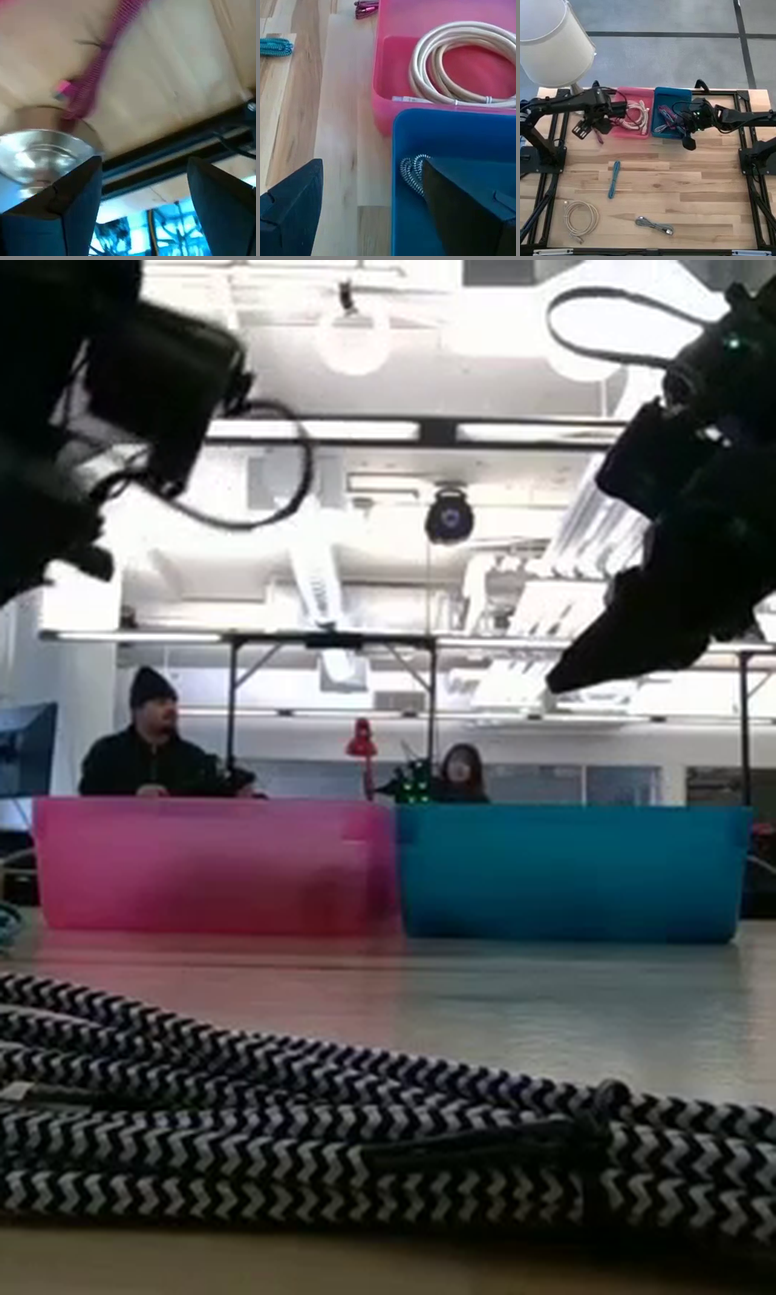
In this image, the coil @ (479, 69) sits on the gripper's right.
Along the tool axis, the coil @ (479, 69) sits beyond the tool tip by 23.3 cm.
